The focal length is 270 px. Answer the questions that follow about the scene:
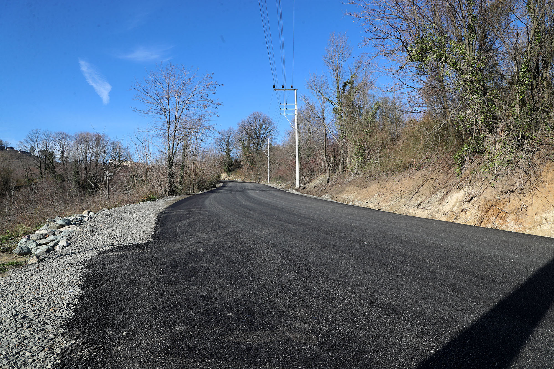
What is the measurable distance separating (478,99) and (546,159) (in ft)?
7.46

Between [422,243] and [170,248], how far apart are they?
16.1 feet

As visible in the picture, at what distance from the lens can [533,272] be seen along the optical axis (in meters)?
3.67

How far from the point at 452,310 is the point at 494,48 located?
9062 millimetres

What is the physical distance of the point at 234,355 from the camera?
213 cm

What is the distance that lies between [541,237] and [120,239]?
8920 mm

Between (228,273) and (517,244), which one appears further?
(517,244)

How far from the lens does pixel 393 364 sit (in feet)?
6.63

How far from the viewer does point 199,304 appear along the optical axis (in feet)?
9.80

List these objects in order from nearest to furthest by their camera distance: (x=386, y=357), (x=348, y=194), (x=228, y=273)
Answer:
(x=386, y=357) → (x=228, y=273) → (x=348, y=194)

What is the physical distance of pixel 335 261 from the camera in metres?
4.34

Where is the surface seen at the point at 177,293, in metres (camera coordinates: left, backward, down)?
(1.22, -3.31, 1.33)

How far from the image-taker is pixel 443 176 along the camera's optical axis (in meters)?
9.26

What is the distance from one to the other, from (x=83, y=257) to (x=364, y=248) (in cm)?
497

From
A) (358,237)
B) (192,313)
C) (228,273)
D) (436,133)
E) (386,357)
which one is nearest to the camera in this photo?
(386,357)

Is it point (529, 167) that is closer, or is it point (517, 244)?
point (517, 244)

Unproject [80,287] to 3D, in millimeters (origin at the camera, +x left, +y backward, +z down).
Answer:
(2520, -3461, 1321)

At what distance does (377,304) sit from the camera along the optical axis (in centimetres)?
292

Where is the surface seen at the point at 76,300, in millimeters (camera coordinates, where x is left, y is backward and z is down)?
(2304, -3100, 1336)

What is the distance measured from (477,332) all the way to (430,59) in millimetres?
8596

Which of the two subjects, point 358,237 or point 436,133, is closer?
point 358,237

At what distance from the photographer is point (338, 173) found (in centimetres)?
2073

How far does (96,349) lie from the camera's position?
2244mm
